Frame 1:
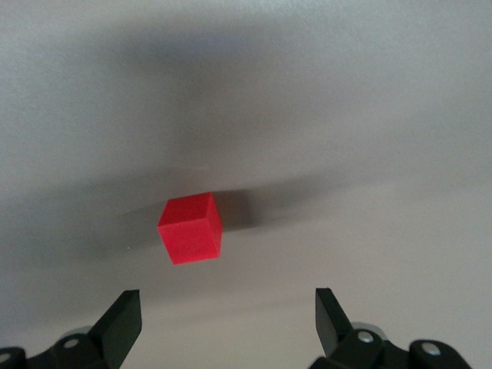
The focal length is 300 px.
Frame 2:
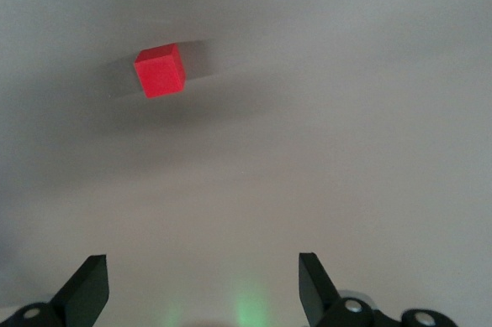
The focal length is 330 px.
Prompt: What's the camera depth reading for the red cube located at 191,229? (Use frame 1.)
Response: Around 0.20 m.

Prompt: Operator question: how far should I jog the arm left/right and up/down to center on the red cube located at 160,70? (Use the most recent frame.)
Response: Correction is 0.04 m left and 0.11 m up.

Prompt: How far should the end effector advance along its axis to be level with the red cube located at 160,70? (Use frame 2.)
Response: 0.13 m from the fingertips.

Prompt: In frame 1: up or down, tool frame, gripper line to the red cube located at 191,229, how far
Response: Estimate: 0.03 m up.

